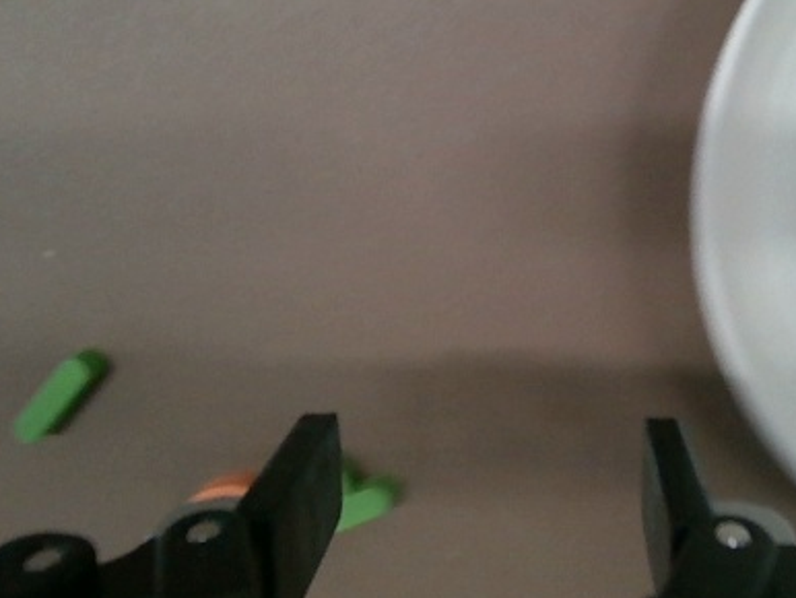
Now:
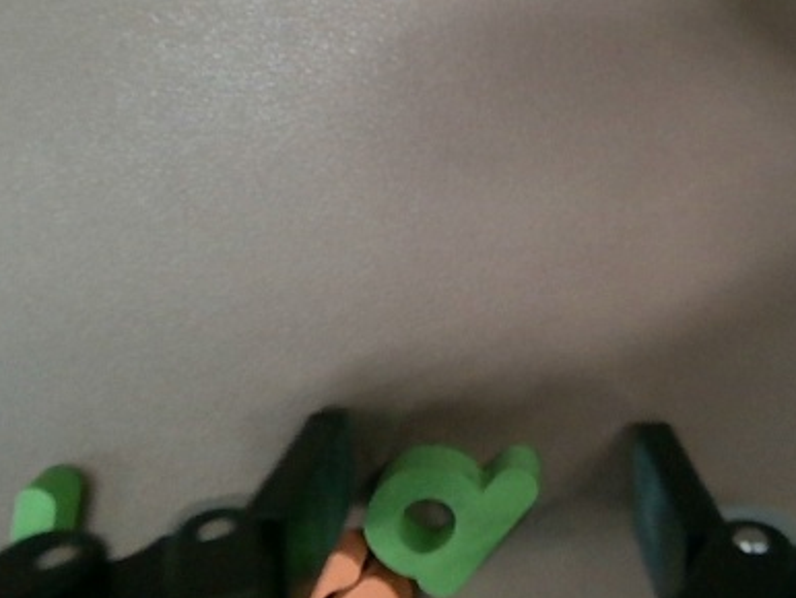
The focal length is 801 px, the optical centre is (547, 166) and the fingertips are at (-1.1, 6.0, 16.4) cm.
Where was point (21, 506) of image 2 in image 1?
[61, 371]
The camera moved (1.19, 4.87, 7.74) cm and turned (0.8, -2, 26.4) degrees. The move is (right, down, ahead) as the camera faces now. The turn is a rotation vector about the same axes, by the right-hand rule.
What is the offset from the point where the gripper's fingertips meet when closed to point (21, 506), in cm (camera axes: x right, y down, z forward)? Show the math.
In image 1: (61, 371)
Lens distortion: small
Corrected for the turn = (61, 371) rotated by (-0.8, 2, -26.4) degrees = (236, 565)
Parallax in x = 236 - 21 = 215 px
Pixels from centre = 236 - 547 = -311 px
Depth = (focal length · move right - pixels from centre · move ahead) / parallax = (801 · 1.19 - (-311) · 7.74) / 215 = (953.19 - (-2407.14)) / 215 = 3360.33 / 215 = 15.6 cm
Right of the camera ≈ -10.4 cm
Down from the camera ≈ 6.7 cm
Offset = (right, down, depth) - fingertips = (-10.4, 6.7, 15.6) - (-1.1, 6.0, 16.4) = (-9.3, 0.7, -0.8) cm
Is that point where the fingertips would close? no
